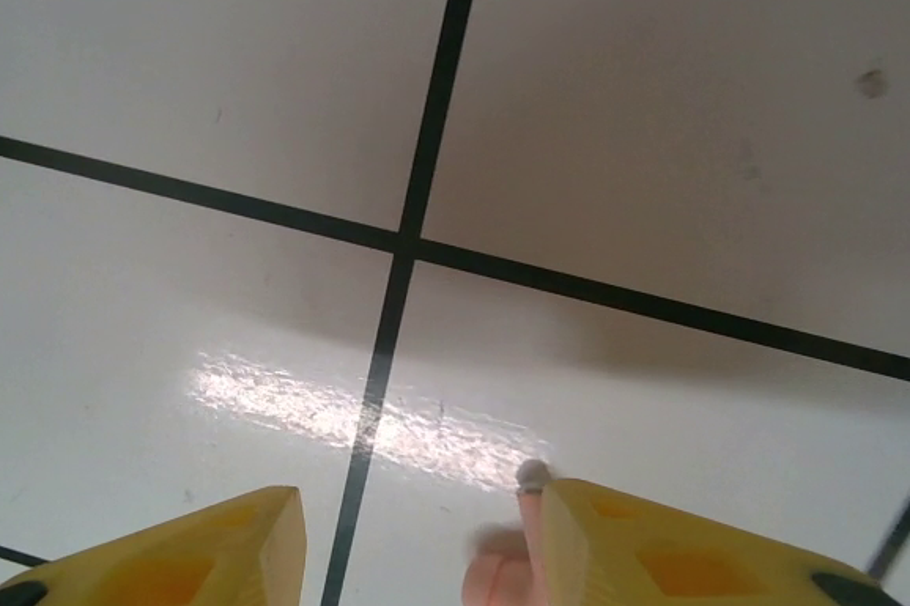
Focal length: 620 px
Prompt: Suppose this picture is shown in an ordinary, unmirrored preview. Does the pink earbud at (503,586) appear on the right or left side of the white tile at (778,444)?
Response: Left

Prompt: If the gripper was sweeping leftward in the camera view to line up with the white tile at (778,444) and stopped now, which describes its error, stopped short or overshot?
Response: Overshot

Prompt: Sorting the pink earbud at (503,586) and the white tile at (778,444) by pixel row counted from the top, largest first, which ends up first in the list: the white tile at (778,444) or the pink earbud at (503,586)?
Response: The pink earbud

